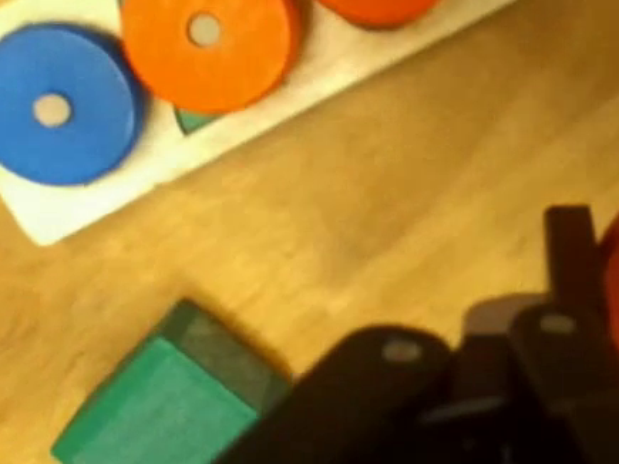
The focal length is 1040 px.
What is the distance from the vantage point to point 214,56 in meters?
0.228

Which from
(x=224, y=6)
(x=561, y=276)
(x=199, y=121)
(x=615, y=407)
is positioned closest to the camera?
(x=615, y=407)

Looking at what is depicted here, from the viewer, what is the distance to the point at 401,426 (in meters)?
0.110

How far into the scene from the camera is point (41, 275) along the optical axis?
0.917 feet

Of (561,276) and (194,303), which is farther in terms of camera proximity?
(194,303)

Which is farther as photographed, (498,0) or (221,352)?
(221,352)

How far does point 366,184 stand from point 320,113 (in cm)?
2.1

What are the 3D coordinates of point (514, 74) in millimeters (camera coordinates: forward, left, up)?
(253, -50, 39)

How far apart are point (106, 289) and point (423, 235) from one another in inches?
3.15

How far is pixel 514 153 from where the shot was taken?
10.16 inches

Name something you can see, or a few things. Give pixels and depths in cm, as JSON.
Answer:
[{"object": "wooden board", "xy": [63, 201], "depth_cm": 26.1}]

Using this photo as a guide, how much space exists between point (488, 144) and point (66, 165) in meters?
0.098

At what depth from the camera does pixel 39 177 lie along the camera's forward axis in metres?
0.250

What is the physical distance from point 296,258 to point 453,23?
0.073 metres

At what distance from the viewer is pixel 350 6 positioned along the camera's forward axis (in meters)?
0.223

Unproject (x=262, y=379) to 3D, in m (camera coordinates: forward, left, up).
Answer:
(0.267, 0.010, -0.036)

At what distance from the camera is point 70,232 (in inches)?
10.85

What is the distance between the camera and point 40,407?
0.950 ft
